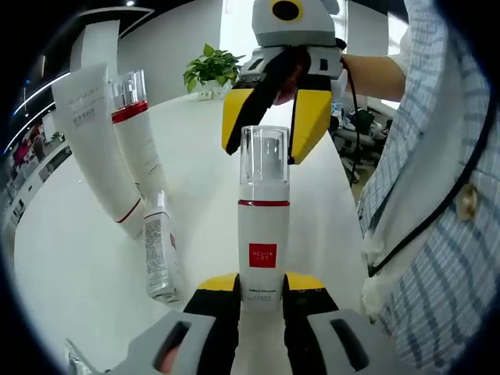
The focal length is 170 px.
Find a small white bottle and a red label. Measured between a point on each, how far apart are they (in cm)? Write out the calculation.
Small white bottle: pixel (264, 187), depth ≈ 8.3 cm
Red label: pixel (262, 253), depth ≈ 8.6 cm
Difference in the image plane ≈ 3.5 cm
Depth difference = 8.6 − 8.3 = 0.3 cm
Total distance = √(difference in the image plane² + depth difference²) = √(3.5² + 0.3²) = 3.5 cm
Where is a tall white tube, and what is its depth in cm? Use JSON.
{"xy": [123, 198], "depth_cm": 11.8}
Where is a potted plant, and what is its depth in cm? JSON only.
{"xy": [216, 68], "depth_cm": 69.3}
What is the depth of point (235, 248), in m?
0.150
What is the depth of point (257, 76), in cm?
10.5
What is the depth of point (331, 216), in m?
0.183
